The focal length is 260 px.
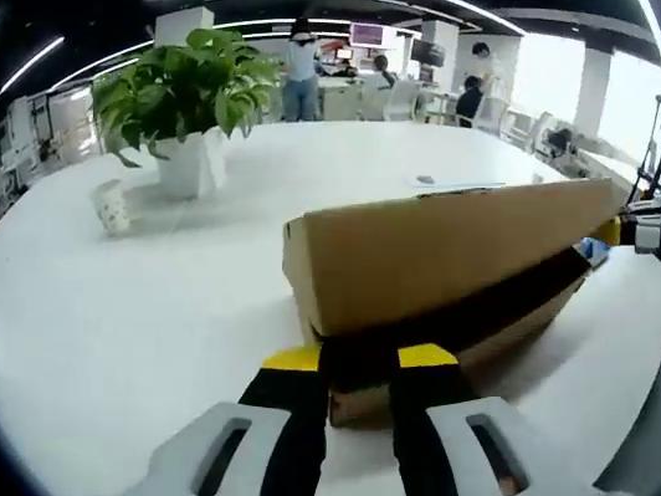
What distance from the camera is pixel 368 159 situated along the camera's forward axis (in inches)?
24.14

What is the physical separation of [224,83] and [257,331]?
0.387 metres

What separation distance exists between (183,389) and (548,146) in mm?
5175

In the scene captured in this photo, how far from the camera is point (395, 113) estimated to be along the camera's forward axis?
8.239ft

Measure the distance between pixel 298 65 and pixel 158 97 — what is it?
96.58 inches

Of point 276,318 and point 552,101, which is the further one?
point 552,101

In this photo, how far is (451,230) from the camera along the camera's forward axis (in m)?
0.093

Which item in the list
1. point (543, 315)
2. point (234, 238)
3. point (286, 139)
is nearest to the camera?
point (543, 315)

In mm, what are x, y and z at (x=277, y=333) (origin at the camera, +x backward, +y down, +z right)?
(-246, 84, -52)

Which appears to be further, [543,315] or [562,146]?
[562,146]

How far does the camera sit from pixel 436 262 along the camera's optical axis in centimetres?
9.3

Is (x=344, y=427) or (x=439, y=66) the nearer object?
(x=344, y=427)

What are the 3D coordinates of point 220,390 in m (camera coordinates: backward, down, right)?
(-0.193, 0.127, -0.099)

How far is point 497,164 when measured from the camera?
661mm

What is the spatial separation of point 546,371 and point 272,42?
709.8 cm

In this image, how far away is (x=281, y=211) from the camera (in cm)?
41.7

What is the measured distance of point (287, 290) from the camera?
291 mm

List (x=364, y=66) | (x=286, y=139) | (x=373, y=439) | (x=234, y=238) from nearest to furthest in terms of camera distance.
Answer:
(x=373, y=439)
(x=234, y=238)
(x=286, y=139)
(x=364, y=66)

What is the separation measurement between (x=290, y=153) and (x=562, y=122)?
5079 mm

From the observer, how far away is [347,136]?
2.562ft

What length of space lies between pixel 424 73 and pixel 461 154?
11.264ft

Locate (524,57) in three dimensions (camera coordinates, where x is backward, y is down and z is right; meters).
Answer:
(-3.228, -3.899, 3.980)

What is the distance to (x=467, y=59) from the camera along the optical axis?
458.3 cm
